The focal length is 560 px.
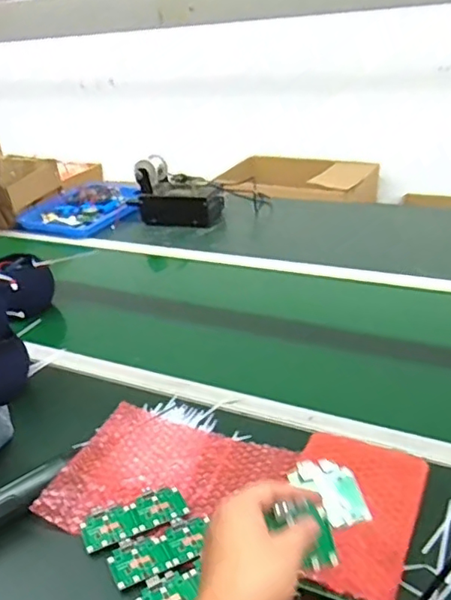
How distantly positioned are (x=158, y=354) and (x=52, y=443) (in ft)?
1.361

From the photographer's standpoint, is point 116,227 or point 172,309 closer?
point 172,309

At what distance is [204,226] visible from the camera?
4.702 feet

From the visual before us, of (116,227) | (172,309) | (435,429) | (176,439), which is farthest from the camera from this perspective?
(116,227)

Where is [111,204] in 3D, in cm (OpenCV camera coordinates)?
(-31.9, -25.4, 160.6)

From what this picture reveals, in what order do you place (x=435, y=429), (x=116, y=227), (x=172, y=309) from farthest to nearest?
(x=116, y=227), (x=172, y=309), (x=435, y=429)

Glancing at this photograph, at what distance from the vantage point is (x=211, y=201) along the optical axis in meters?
1.506

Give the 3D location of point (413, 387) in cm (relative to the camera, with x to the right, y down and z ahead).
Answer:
(30.7, 14.9, 93.6)

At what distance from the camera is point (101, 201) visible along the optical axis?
162.4 centimetres

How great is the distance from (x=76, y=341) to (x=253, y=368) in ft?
1.211

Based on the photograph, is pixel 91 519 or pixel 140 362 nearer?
pixel 91 519

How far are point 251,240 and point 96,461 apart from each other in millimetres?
942

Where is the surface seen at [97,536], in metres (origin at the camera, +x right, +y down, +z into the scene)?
(-0.139, 0.257, 0.567)

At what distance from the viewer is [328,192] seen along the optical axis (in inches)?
98.01

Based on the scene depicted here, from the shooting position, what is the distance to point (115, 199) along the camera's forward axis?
1.619 metres

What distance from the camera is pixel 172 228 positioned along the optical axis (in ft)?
4.717

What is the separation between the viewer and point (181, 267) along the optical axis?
152.0 cm

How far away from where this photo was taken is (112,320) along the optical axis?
1149 mm

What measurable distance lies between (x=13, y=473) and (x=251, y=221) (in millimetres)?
979

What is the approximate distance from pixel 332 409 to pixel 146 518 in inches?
20.96

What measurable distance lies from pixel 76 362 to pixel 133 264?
2.283 ft

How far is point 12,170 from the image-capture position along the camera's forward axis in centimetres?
149.6
